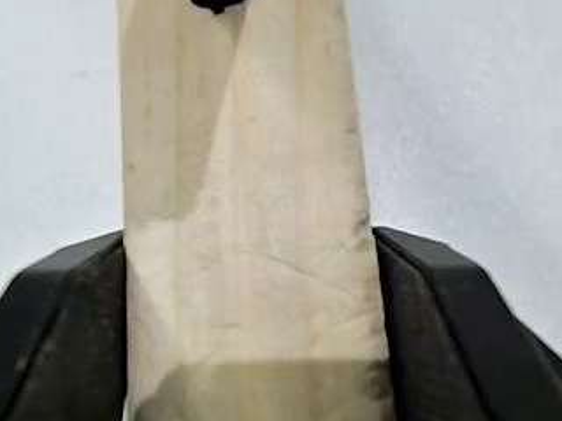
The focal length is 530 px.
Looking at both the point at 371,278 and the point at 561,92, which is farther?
the point at 561,92

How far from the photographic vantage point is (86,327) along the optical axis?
72 mm

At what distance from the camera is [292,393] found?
2.89 inches

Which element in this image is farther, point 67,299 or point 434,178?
point 434,178

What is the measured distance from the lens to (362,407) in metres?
0.072

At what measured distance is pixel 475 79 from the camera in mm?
106

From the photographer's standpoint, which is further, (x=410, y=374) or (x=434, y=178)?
(x=434, y=178)

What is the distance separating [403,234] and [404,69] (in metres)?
0.041

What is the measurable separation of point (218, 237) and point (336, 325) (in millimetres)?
23

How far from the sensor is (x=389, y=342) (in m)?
0.076

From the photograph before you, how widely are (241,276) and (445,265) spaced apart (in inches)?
1.17

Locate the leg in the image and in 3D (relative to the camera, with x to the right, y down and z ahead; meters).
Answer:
[244,246], at (-0.006, 0.006, 0.081)

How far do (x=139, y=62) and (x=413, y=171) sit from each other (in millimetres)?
54

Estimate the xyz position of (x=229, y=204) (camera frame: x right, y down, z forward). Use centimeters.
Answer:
(-0.8, -0.1, 8.4)

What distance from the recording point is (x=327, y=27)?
0.091 m

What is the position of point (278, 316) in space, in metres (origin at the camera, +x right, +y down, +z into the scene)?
(0.000, 0.016, 0.077)

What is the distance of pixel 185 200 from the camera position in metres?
0.085

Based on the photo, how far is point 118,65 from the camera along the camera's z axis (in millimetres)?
105
